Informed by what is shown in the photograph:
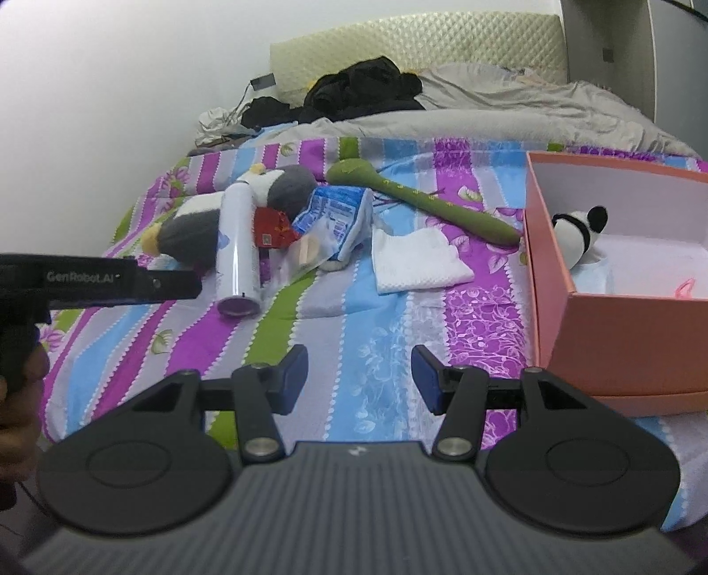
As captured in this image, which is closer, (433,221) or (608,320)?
(608,320)

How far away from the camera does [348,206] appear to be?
1.445ft

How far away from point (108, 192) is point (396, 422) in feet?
5.033

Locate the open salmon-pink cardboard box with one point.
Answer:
(549,265)

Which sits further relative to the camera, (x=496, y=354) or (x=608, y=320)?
(x=496, y=354)

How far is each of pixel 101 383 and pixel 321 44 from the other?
2.046 m

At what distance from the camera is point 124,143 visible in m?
1.182

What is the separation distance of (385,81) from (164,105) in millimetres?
1276

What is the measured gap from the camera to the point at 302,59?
5.607 ft

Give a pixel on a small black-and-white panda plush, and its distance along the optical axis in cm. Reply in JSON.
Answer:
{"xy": [575, 234], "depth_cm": 32.4}

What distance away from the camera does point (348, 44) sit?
1620 mm

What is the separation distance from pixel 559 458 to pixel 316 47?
2.175 meters

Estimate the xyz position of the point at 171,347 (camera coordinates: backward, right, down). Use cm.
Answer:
(-34.6, -22.7, 8.8)

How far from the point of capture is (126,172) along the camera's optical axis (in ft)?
4.024

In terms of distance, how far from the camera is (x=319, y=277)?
441 mm

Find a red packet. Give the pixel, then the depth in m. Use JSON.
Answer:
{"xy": [270, 228], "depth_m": 0.456}

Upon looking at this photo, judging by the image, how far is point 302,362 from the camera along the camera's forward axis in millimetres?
132

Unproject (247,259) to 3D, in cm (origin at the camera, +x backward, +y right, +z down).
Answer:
(-40.8, -14.3, -2.0)

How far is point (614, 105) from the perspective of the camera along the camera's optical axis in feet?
2.533

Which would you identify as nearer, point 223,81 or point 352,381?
point 352,381
